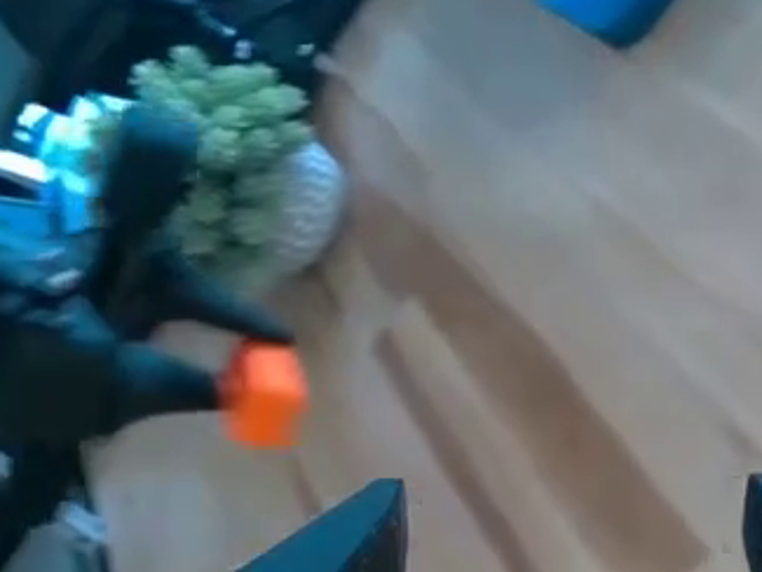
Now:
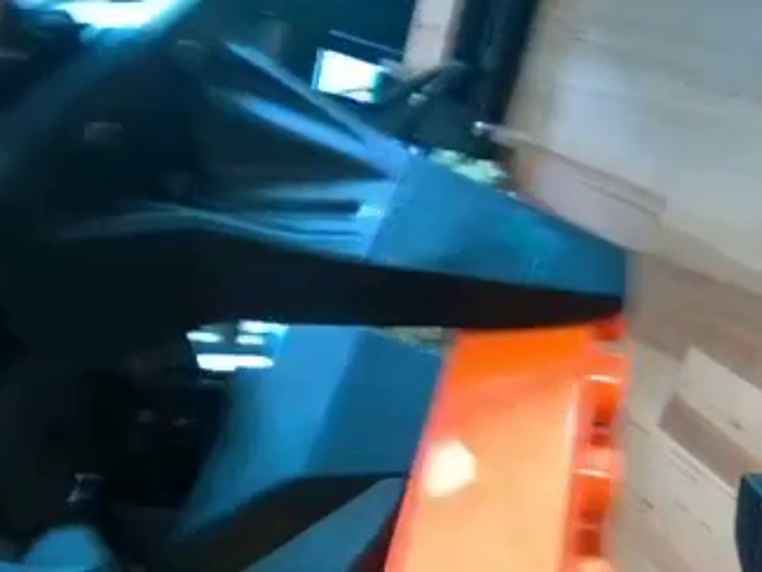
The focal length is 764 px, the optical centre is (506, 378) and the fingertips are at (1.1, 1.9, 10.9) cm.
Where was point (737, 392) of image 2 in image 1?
[432, 339]
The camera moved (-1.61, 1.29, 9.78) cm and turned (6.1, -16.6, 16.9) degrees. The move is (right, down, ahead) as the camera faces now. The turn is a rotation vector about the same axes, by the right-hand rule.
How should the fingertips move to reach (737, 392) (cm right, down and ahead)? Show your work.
Match in image 1: (432, 339)
Lens distortion: small
Corrected for the turn = (432, 339) rotated by (-6.1, 16.6, -16.9) degrees = (656, 410)
Disparity in x = 656 - 737 = -81 px
Pixels from centre = 656 - 506 = 150 px
Depth = (focal length · move right - pixels from centre · move ahead) / disparity = (764 · (-1.61) - 150 · 9.78) / (-81) = (-1230.04 - 1467) / (-81) = -2697.04 / (-81) = 33.3 cm
Right of the camera = (x - centre x) · depth / focal length = (737 - 506) · 33.3 / 764 = 10.1 cm
Down from the camera = (y - centre y) · depth / focal length = (392 - 378) · 33.3 / 764 = 0.6 cm
From the fingertips = (right, down, depth) - fingertips = (10.1, 0.6, 33.3) - (1.1, 1.9, 10.9) = (9.0, -1.3, 22.4) cm
Between the fingers? no
